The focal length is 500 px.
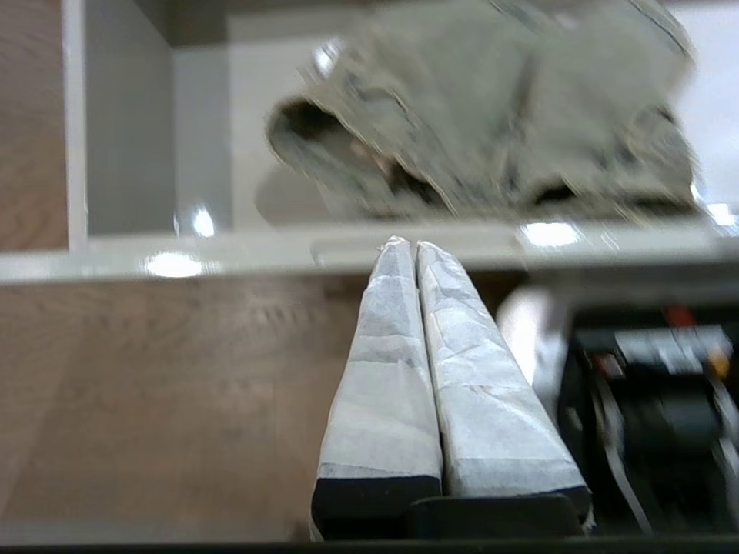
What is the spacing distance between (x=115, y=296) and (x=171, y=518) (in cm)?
42.4

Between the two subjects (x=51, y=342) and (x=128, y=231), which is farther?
(x=51, y=342)

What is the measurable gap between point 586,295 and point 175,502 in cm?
79.4

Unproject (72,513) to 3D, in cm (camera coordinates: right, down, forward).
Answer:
(-55.9, 44.6, 92.6)

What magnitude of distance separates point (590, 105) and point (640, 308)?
34.5cm

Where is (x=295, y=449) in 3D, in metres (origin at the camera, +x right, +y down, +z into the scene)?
(-0.134, 0.312, 0.894)

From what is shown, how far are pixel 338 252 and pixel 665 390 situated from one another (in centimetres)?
54.3

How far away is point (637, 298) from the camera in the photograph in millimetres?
630

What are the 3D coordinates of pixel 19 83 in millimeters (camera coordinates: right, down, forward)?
(-693, -384, 985)

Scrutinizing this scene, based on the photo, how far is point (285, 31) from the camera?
52.7 centimetres

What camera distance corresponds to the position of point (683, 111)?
500 mm

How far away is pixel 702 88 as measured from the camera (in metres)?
0.501

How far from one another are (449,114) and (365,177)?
10.3cm

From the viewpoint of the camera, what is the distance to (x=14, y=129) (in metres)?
0.980

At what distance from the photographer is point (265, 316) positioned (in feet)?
2.997

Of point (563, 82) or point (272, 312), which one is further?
point (272, 312)

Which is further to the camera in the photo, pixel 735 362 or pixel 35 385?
pixel 35 385

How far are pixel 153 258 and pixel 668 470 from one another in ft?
2.203

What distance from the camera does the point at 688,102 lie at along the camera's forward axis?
50.1 cm

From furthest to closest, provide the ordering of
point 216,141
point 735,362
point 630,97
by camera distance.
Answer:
1. point 735,362
2. point 216,141
3. point 630,97

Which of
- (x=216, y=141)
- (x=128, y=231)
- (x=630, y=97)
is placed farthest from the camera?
(x=216, y=141)

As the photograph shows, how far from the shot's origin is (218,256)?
366 mm

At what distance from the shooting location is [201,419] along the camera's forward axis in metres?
0.912
